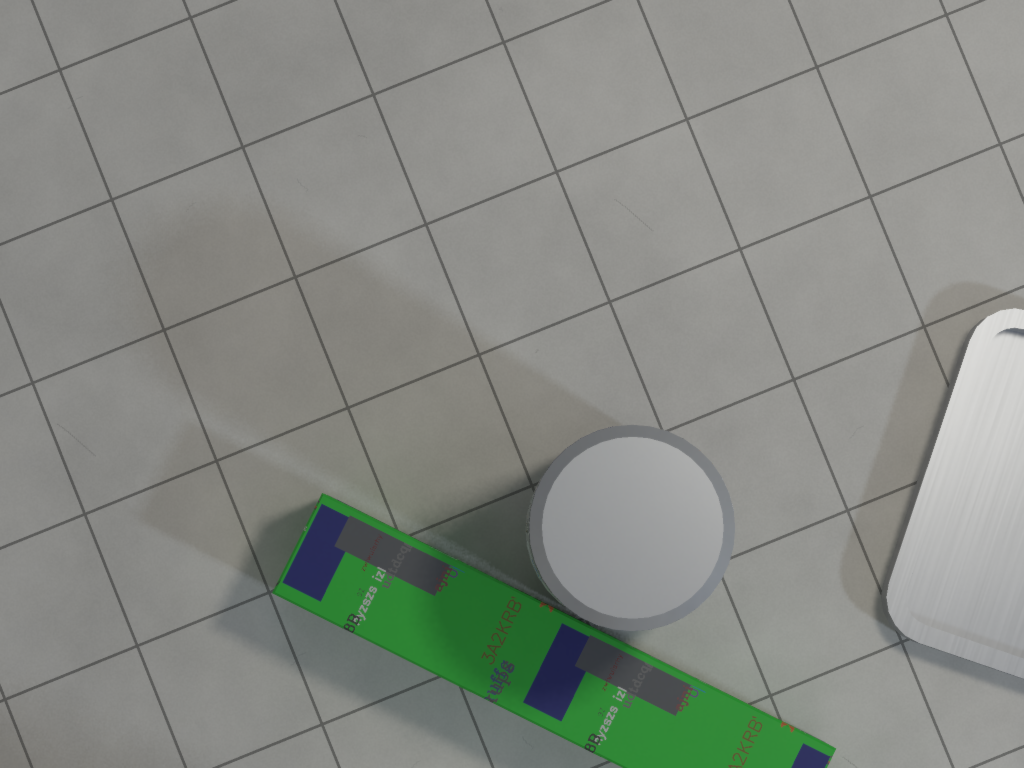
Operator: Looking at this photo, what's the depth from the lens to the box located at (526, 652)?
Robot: 42.4 inches.
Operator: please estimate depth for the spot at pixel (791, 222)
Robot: 44.4 inches.
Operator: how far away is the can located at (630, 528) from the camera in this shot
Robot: 39.4 inches.
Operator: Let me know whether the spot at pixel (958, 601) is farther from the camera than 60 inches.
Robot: Nope.
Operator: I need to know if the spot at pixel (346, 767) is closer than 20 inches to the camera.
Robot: Nope.
